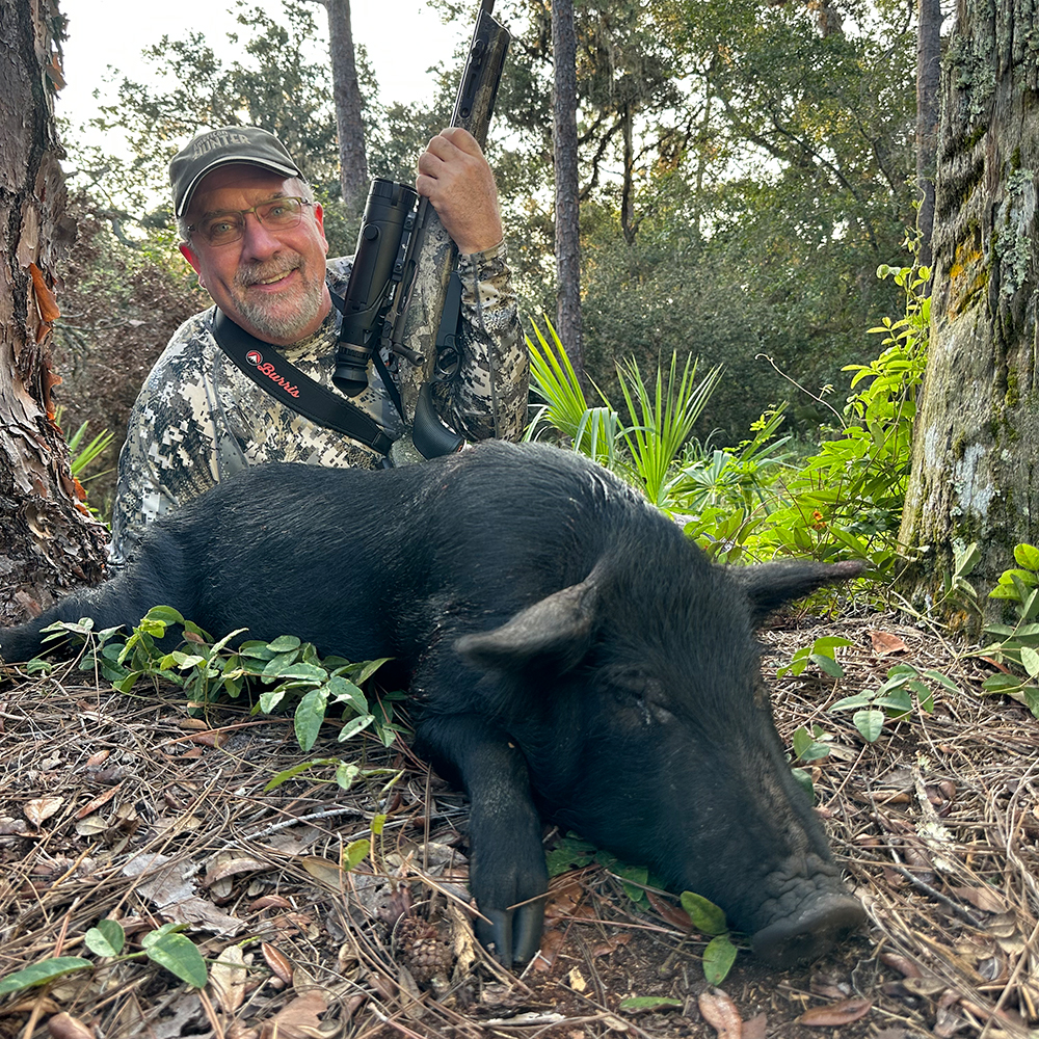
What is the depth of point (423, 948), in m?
0.654
